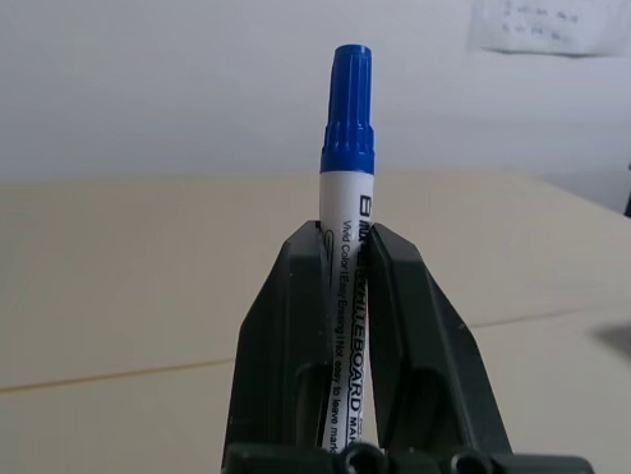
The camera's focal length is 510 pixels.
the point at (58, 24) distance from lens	795 mm.
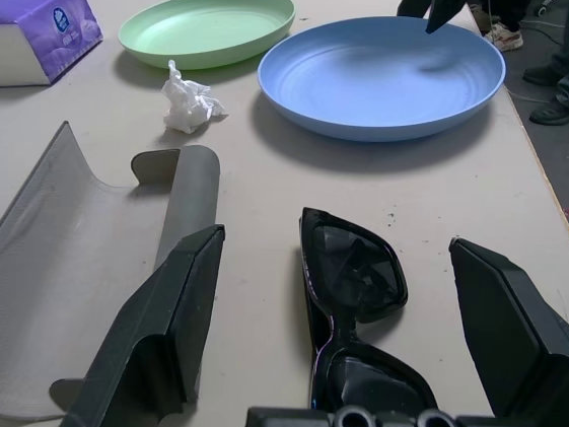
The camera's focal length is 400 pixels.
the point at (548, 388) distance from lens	76 mm.
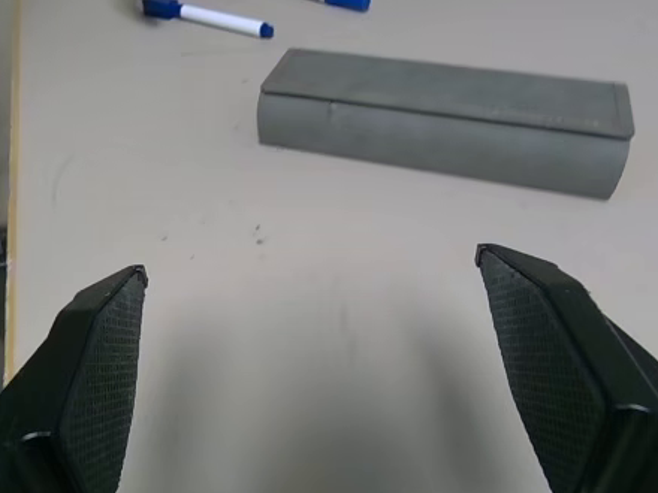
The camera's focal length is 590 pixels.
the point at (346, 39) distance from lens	349 mm.
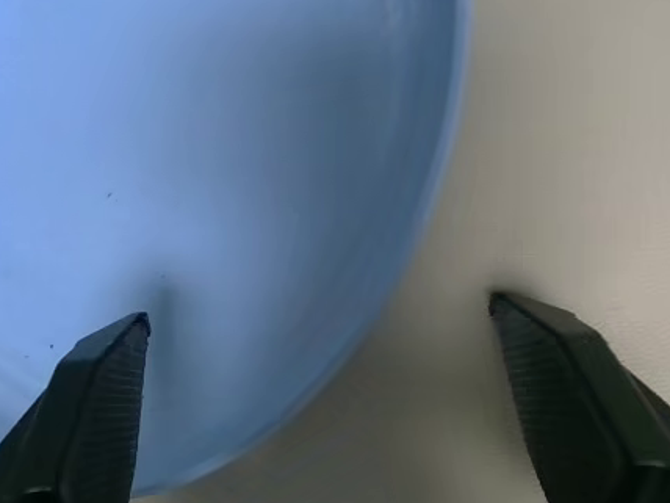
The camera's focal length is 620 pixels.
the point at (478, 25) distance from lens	147 mm.
